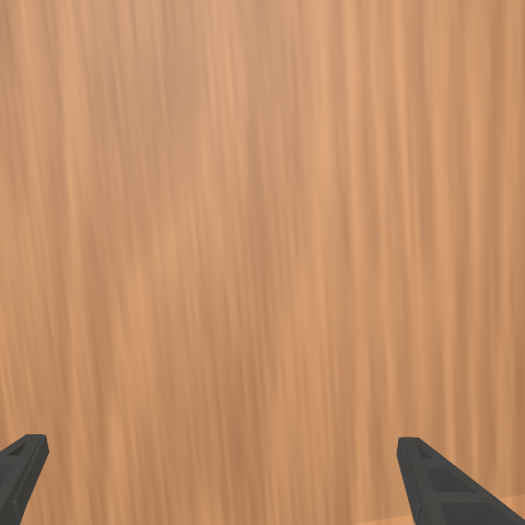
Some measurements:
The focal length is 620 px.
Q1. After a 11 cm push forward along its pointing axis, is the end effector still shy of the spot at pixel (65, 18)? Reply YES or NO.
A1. NO

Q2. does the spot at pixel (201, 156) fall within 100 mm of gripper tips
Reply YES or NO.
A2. YES

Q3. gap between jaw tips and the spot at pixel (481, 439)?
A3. 0.080 m

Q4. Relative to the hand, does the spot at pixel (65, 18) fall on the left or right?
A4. left

